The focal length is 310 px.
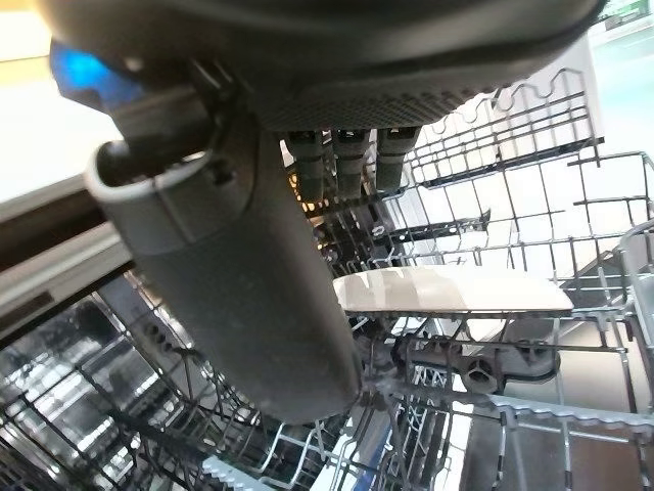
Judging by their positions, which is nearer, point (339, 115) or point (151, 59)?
point (151, 59)

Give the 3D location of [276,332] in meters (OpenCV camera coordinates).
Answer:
(-0.011, 0.017, 0.069)

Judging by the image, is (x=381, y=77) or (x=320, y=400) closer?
(x=381, y=77)

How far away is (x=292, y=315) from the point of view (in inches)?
2.70

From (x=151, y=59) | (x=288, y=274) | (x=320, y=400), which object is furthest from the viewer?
(x=320, y=400)

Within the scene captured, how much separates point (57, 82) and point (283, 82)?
0.038 m

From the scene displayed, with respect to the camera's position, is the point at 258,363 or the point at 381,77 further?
the point at 258,363

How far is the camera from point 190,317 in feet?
0.214

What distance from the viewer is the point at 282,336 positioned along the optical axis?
0.070m

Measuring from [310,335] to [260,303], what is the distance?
1.8cm

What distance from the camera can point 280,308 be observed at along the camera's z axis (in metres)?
0.065

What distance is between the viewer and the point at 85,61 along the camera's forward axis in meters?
0.047

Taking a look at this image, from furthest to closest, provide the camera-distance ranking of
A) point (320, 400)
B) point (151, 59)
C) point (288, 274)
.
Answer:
point (320, 400) > point (288, 274) > point (151, 59)

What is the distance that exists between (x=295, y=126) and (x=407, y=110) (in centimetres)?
2.7

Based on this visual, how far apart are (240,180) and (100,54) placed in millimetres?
25

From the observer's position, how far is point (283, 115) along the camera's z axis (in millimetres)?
69

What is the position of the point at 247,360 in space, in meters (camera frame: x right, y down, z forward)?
(-0.019, 0.025, 0.073)

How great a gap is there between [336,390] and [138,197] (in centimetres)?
7.0

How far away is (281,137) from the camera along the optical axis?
107 mm

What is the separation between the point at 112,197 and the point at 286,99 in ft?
0.116

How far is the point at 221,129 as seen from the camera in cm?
4.8

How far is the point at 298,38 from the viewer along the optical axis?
43 mm

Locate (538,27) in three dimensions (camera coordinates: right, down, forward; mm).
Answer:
(31, -34, 45)
